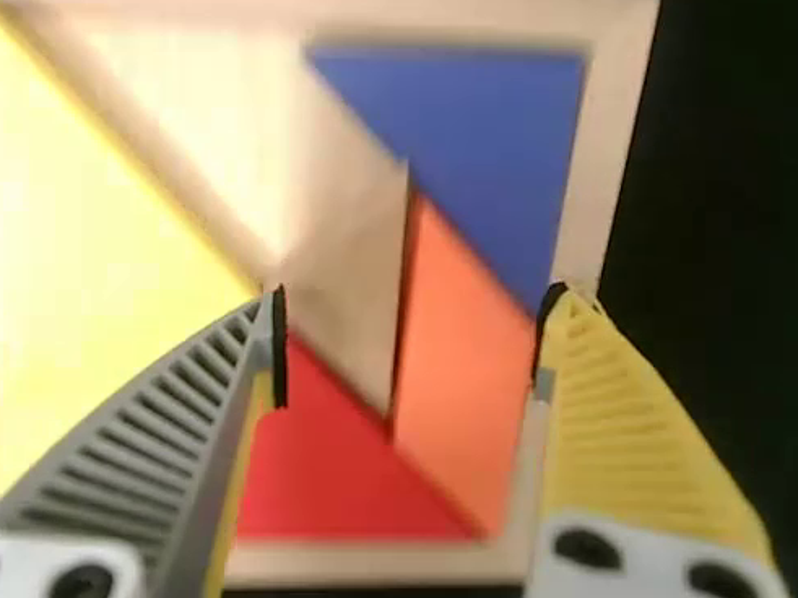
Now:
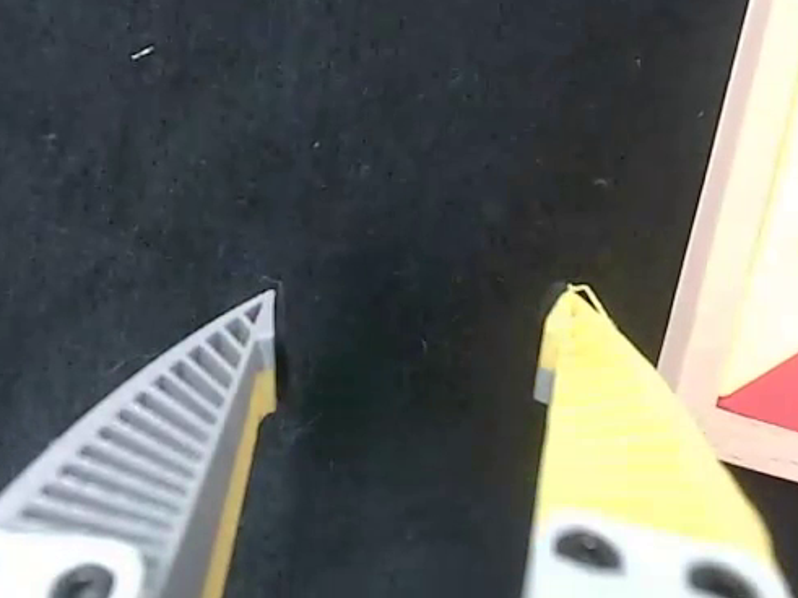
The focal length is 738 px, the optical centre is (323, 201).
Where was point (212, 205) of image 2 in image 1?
out of view
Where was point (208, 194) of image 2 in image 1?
out of view
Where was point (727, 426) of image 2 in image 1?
hidden
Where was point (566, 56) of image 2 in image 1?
out of view
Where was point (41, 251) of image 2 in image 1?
out of view
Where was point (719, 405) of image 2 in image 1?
hidden
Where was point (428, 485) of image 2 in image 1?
out of view
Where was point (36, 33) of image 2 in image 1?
out of view
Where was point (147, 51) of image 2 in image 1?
out of view
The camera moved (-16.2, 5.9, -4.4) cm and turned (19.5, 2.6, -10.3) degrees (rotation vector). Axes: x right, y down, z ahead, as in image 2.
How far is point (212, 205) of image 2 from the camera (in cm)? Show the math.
Same point in image 1: out of view, so can't triangulate
Depth ≈ 14.9 cm
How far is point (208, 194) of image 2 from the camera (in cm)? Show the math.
Same point in image 1: out of view, so can't triangulate
Depth ≈ 14.9 cm
